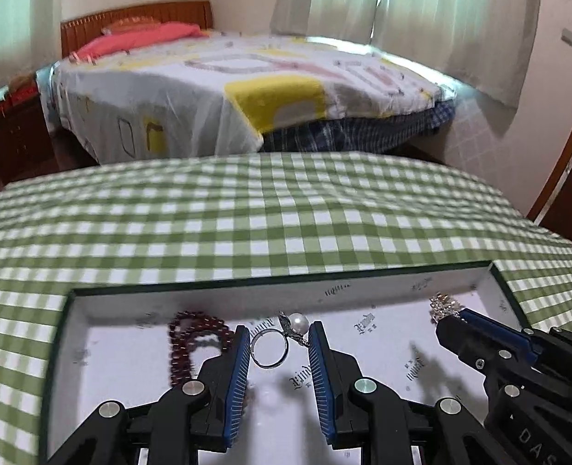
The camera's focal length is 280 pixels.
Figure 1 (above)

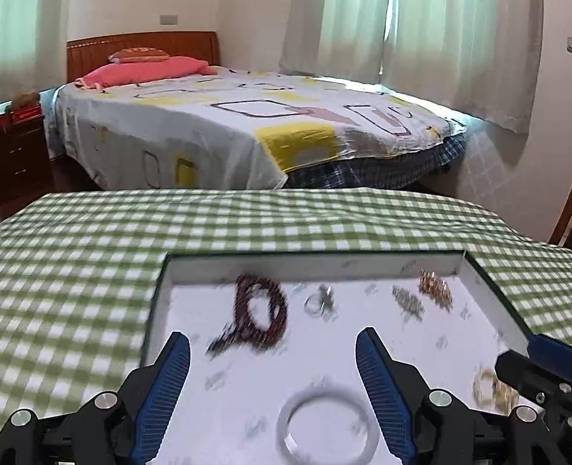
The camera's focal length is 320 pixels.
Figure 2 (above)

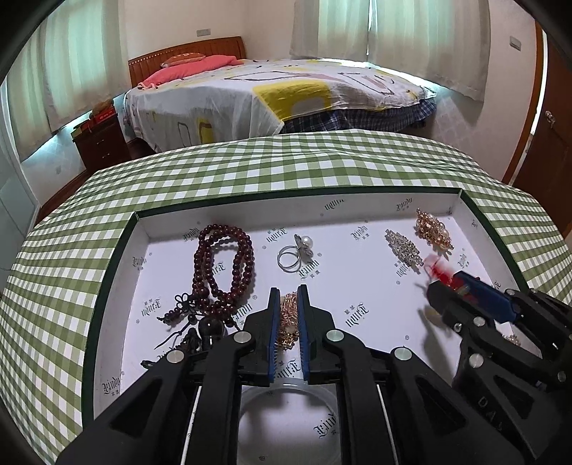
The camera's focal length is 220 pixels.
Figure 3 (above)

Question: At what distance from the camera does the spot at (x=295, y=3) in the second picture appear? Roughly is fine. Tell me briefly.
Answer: 175 cm from the camera.

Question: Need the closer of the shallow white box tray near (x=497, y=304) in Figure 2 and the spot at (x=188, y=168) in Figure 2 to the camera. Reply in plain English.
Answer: Going with the shallow white box tray near (x=497, y=304) in Figure 2.

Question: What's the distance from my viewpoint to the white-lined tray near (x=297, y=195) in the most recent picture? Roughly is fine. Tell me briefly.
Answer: Around 17 cm.

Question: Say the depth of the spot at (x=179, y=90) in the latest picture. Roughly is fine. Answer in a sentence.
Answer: I'd say 53 cm.

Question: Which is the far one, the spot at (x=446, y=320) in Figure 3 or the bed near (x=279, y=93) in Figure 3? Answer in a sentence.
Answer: The bed near (x=279, y=93) in Figure 3, it's more distant.

